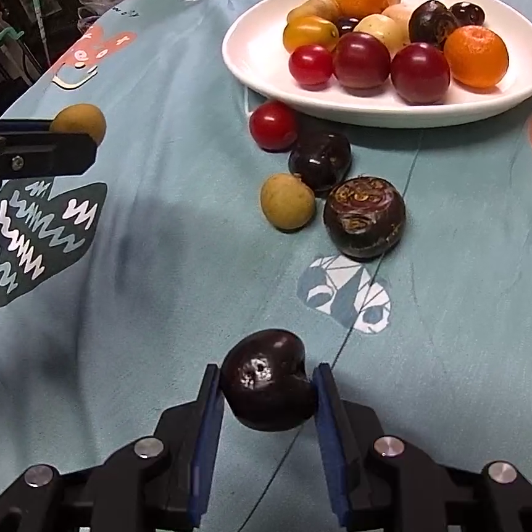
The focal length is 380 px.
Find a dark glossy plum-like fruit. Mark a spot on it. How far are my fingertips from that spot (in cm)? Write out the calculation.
Where the fingertips would meet: at (273, 384), depth ≈ 12.9 cm
Dark glossy plum-like fruit: at (268, 388), depth ≈ 10.5 cm
Forward = object depth − fingertip depth = 10.5 − 12.9 = -2.4 cm
Right of the fingertips ≈ -0.2 cm
Down from the fingertips ≈ -0.6 cm
Total distance = √(forward² + right² + down²) = √((-2.4)² + (-0.2)² + (-0.6)²) = 2.5 cm
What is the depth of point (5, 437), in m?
0.173
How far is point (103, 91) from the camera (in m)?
0.330
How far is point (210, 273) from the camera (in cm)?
19.6
